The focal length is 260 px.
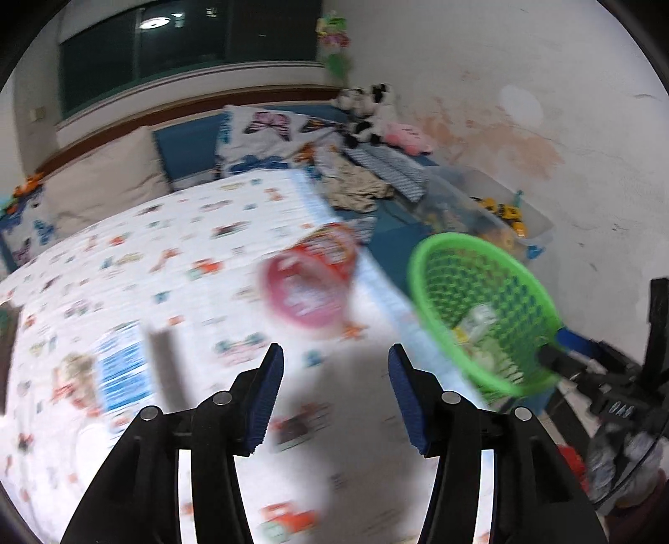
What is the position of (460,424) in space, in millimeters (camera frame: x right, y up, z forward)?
(37, -40, 60)

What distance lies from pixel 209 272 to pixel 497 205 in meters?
0.887

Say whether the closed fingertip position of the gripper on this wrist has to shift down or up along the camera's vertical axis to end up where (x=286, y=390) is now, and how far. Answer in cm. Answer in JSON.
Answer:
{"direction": "down", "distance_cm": 5.6}

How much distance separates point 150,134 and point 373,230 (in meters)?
1.032

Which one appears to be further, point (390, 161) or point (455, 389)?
point (390, 161)

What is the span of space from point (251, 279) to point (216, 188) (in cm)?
27.8

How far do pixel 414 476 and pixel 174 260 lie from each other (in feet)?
1.211

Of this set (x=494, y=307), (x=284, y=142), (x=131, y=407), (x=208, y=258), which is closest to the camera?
(x=131, y=407)

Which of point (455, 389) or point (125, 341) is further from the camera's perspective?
point (455, 389)

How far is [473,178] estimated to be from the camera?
0.871 meters

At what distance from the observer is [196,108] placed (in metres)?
0.989

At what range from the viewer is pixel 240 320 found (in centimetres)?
25.0

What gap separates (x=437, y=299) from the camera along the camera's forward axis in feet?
1.496

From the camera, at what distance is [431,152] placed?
3.381ft

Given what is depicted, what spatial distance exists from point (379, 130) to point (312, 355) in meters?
1.157

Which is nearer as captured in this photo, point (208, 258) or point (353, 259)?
point (353, 259)

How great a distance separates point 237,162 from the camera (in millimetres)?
958

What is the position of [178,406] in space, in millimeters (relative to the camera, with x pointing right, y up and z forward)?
(-137, -108, 179)

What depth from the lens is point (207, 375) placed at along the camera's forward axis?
20.5cm

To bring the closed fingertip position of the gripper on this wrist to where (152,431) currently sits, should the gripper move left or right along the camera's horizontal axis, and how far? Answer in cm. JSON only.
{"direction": "left", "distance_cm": 5.4}

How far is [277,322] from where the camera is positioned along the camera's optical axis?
0.834 ft

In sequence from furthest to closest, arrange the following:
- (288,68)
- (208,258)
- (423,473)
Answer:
(288,68)
(208,258)
(423,473)

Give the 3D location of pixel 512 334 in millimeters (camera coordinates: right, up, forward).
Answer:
(320, -88, 373)

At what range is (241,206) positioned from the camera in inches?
15.83

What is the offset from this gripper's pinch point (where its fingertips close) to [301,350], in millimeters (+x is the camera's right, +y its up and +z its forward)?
(-30, -27, 104)

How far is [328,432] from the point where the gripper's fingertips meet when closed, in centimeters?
10.0

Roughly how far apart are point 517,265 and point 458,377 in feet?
0.871
